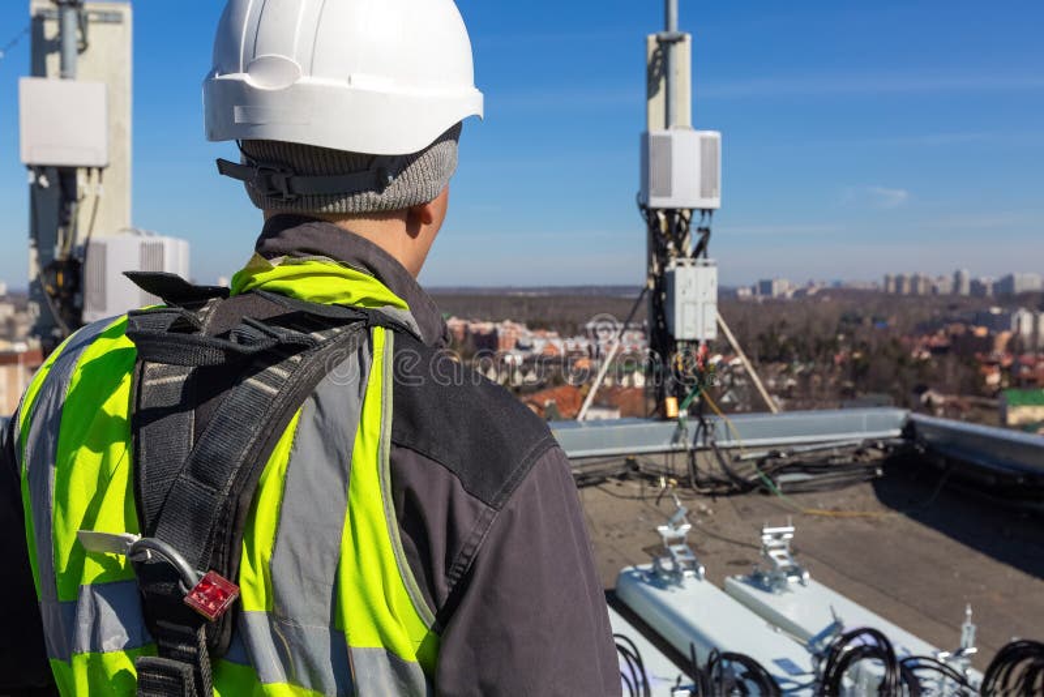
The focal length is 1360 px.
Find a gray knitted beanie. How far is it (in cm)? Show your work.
Location: (371, 200)
Opposite edges: (248, 182), (454, 171)
Size in the image = sqrt((454 - 248)^2 + (182 - 171)^2) = 206 px
True size ≈ 19.3 cm
Distance = focal length * true size / size in the image = 1360 * 19.3 / 206 = 127.4 cm
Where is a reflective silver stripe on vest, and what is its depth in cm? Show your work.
Location: (46, 482)
Opposite edges: (48, 654), (80, 330)
Size in the image = sqrt((80 - 48)^2 + (654 - 330)^2) = 326 px
True size ≈ 29.2 cm
Distance = focal length * true size / size in the image = 1360 * 29.2 / 326 = 121.8 cm
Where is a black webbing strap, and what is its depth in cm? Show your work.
Location: (304, 183)
Opposite edges: (218, 172), (390, 183)
Size in the image = sqrt((390 - 218)^2 + (183 - 172)^2) = 172 px
True size ≈ 16.0 cm
Distance = focal length * true size / size in the image = 1360 * 16.0 / 172 = 126.5 cm
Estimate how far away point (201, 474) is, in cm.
109.6
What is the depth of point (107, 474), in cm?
115.7
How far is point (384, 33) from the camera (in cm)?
128.3
